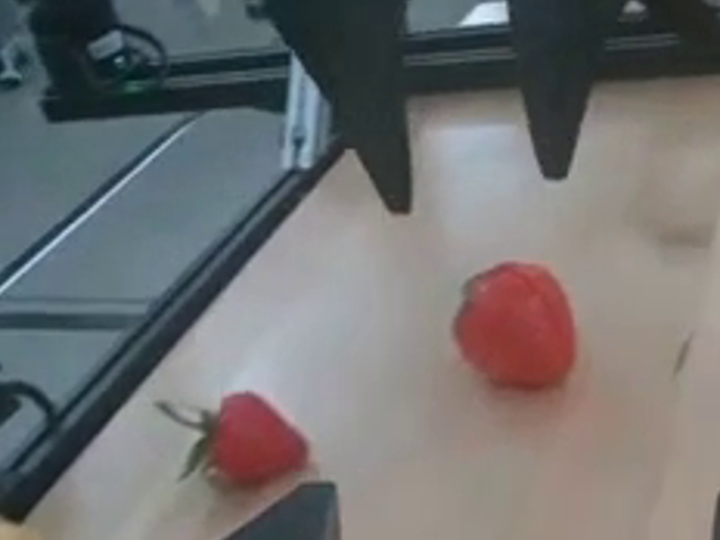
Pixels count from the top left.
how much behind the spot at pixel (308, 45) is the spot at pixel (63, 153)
364.4 cm.
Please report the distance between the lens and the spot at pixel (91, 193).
350.8 cm.
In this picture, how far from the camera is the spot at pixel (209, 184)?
334.9 cm.
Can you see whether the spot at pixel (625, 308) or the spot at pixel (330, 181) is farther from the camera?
The spot at pixel (330, 181).
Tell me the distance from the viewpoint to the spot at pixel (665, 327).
39.8 cm.
